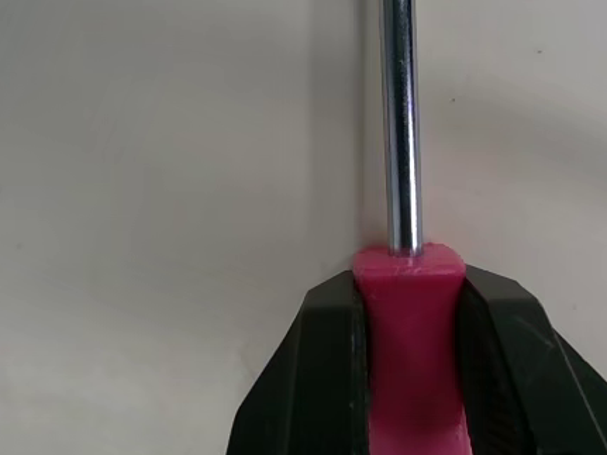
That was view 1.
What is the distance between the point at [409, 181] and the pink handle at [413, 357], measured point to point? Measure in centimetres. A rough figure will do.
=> 3
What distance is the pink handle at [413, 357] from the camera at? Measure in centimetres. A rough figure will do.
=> 9
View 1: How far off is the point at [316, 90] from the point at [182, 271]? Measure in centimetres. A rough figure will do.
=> 4
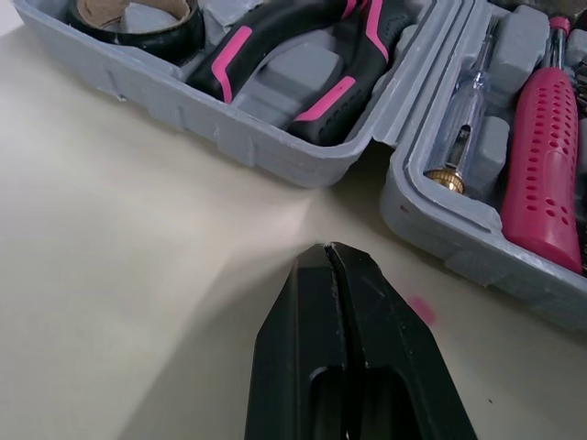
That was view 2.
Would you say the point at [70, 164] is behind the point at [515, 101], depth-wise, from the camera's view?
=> No.
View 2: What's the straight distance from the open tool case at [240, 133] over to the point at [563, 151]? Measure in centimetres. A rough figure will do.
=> 10
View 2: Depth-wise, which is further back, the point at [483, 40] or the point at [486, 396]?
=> point at [483, 40]
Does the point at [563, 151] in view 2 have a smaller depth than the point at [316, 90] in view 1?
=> No.
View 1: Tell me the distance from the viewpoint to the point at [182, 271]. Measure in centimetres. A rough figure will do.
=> 10
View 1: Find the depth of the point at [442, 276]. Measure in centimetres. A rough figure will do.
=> 9
